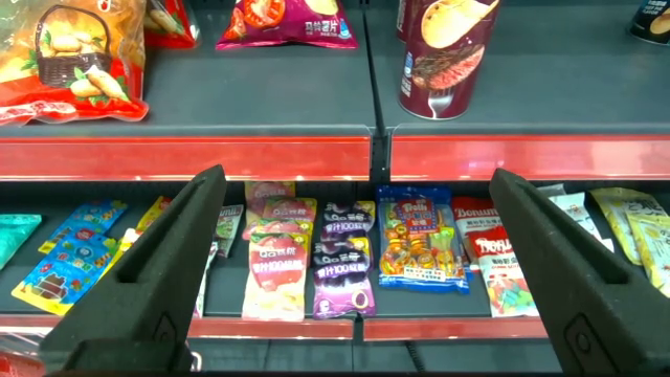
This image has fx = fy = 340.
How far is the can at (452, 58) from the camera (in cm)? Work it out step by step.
Real span ≈ 5.9 cm
Edge pixels: (405, 54), (480, 61)
Span in pixels = √((480 - 405)² + (61 - 54)²) = 75 px
Depth = focal length × real span / span in pixels = 340 × 5.9 / 75 = 26.7 cm
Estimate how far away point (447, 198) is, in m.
0.74
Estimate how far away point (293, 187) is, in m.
0.77
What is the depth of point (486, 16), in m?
0.24
